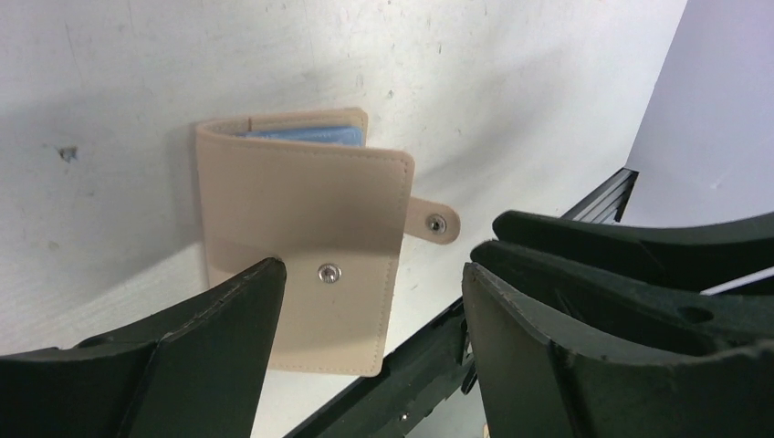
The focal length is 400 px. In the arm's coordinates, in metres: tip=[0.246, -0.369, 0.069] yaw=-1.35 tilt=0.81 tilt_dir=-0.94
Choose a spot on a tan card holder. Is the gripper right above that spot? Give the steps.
Tan card holder: pixel (310, 204)
Going straight down, the gripper lands at: (366, 265)
Error right in the picture ≈ -0.012 m
Error up in the picture ≈ 0.025 m
Picture right, in the arm's axes = (cos(yaw), sin(yaw)) = (cos(-1.35), sin(-1.35)) = (0.219, -0.976)
Picture up, in the arm's axes = (-sin(yaw), cos(yaw)) = (0.976, 0.219)
Move = error right * picture right + error up * picture up = -0.012 * (0.219, -0.976) + 0.025 * (0.976, 0.219) = (0.022, 0.017) m
Target = tip + move = (0.246, -0.369) + (0.022, 0.017) = (0.268, -0.352) m
Distance to move = sqrt(0.022^2 + 0.017^2) = 0.028 m
Lined up (within 0.02 m)? 0.028 >= 0.02, so no
